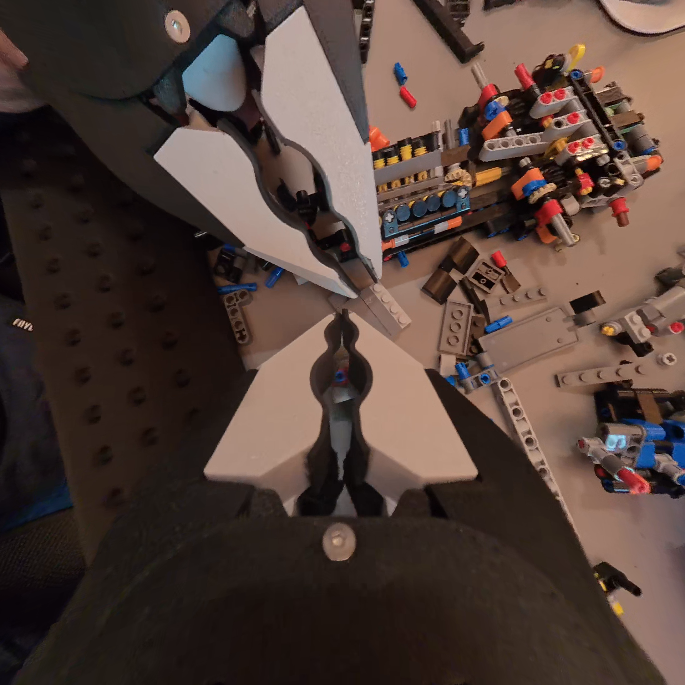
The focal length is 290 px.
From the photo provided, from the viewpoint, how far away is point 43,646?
0.042 metres

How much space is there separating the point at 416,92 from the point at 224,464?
254 mm

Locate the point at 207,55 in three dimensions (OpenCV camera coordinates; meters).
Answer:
(-0.045, -0.097, 0.097)

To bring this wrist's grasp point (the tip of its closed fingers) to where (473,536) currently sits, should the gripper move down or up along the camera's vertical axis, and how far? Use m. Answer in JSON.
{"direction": "down", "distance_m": 0.049}

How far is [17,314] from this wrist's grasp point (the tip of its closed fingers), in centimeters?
29.6

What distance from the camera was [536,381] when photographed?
0.165m

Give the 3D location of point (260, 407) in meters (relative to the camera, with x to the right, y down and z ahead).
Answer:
(-0.023, 0.018, 0.080)

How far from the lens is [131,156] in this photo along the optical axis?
0.316 feet

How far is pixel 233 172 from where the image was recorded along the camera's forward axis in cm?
10.5

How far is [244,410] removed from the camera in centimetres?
7.9

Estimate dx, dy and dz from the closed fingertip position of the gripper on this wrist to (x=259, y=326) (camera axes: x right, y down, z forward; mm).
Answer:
(-50, 5, 21)

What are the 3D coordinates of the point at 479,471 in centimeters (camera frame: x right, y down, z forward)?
(3.1, 2.9, 6.5)

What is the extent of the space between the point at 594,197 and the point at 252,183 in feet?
0.609

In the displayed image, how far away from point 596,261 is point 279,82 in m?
0.198

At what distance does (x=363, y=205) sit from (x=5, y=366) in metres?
0.332

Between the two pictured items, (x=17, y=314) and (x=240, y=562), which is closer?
(x=240, y=562)

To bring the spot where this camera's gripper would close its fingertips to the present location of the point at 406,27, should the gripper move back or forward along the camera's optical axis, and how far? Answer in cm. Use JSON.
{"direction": "forward", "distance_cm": 5.6}

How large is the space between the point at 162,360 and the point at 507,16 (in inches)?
12.99

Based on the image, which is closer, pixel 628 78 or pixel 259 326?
pixel 259 326

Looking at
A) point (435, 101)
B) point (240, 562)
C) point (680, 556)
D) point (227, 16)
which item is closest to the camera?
point (240, 562)

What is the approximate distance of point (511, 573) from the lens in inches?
1.81

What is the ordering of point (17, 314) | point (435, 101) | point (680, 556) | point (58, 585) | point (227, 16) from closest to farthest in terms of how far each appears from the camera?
point (227, 16), point (680, 556), point (435, 101), point (58, 585), point (17, 314)

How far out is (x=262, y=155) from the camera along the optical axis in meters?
0.192

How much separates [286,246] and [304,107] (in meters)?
0.049

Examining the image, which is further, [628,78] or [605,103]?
[628,78]

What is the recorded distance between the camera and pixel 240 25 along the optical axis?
83 mm

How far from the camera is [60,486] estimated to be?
0.970 ft
